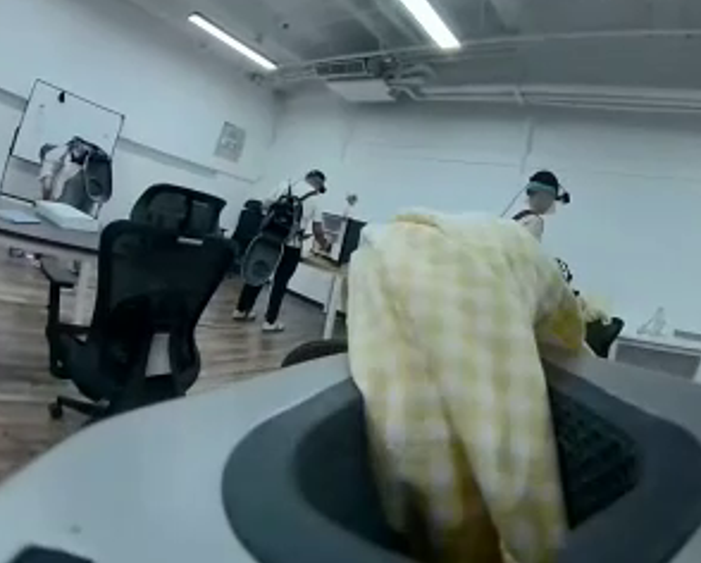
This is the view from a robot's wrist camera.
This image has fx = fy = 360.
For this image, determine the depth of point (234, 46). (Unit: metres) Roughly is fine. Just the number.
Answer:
3.87
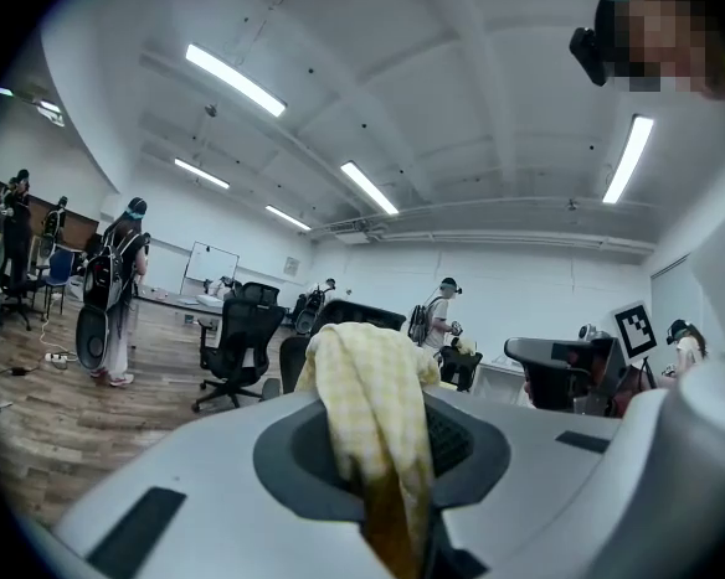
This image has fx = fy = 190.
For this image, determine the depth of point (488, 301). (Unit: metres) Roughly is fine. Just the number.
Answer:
2.91
